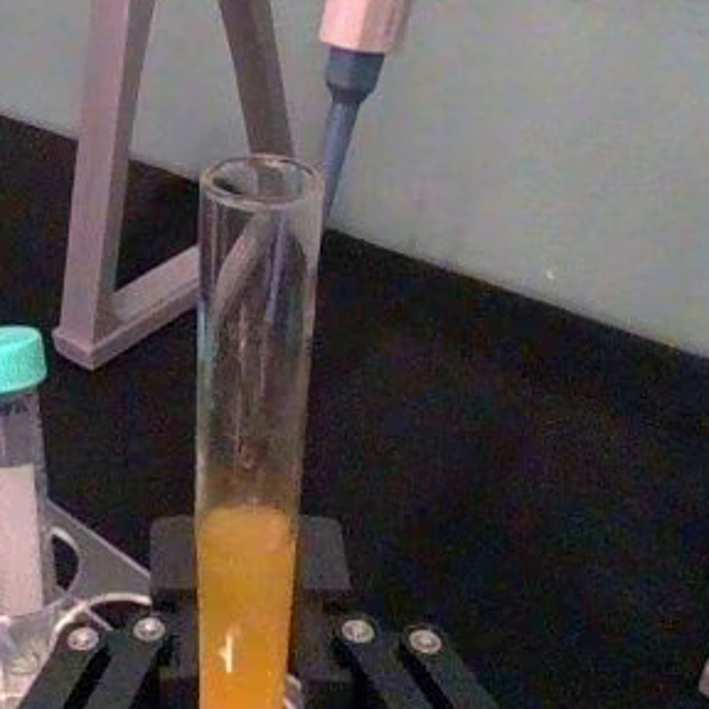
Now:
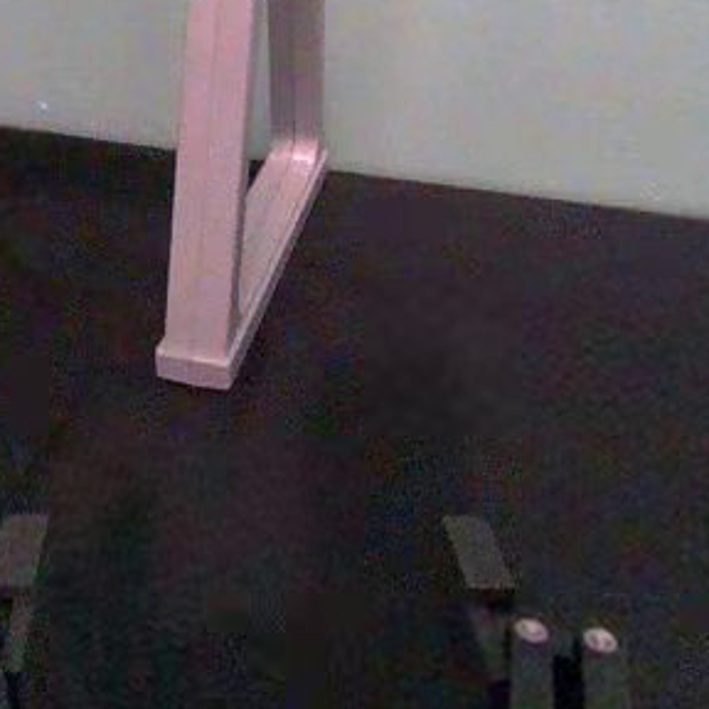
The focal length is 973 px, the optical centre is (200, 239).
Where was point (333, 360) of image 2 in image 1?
out of view
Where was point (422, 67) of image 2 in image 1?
out of view
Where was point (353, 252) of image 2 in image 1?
out of view
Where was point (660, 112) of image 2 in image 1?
out of view
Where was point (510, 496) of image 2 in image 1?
out of view
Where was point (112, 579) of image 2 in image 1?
out of view
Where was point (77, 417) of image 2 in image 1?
out of view
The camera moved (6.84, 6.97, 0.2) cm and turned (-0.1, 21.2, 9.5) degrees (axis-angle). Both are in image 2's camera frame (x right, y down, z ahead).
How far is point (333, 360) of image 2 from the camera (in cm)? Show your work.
Same point in image 1: out of view, so can't triangulate
Estimated depth ≈ 32.6 cm
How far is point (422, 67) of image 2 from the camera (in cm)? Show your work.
Same point in image 1: out of view, so can't triangulate
Estimated depth ≈ 42.5 cm
